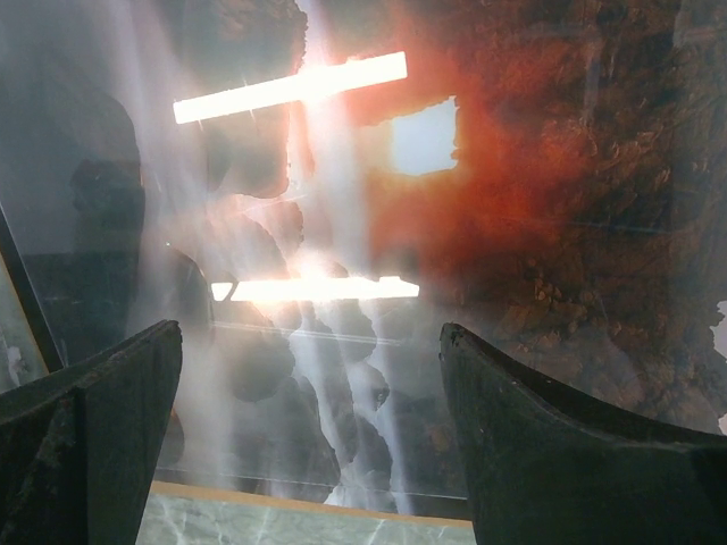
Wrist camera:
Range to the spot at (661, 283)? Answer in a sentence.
The estimated depth of the spot at (661, 283) from the camera is 15 centimeters.
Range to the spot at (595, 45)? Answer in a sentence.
The estimated depth of the spot at (595, 45) from the camera is 14 centimeters.
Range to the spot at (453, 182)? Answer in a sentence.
The estimated depth of the spot at (453, 182) from the camera is 16 centimeters.
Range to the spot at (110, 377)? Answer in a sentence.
The estimated depth of the spot at (110, 377) from the camera is 10 centimeters.
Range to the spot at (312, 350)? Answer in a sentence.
The estimated depth of the spot at (312, 350) from the camera is 20 centimeters.
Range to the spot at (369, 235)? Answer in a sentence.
The estimated depth of the spot at (369, 235) from the camera is 17 centimeters.
